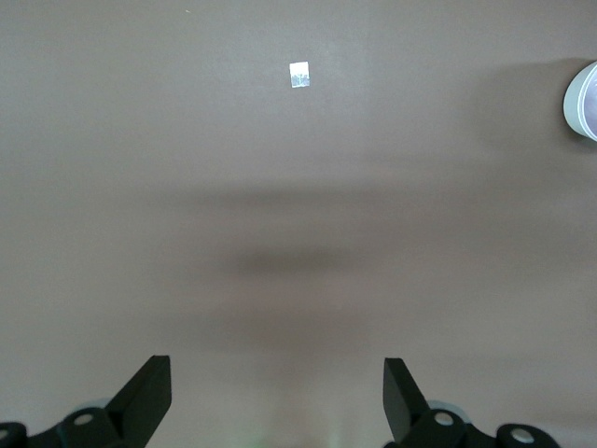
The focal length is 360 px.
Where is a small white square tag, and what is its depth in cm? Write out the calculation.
Position in the image: (298, 74)
Edges: (298, 62), (301, 87)
Apparent span = sqrt((301 - 298)^2 + (87 - 62)^2) = 25 px
Real span ≈ 3.2 cm
Depth = focal length * real span / apparent span = 360 * 3.2 / 25 = 46.1 cm
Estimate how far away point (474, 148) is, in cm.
51.2
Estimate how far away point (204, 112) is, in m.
0.491
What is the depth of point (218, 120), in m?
0.494
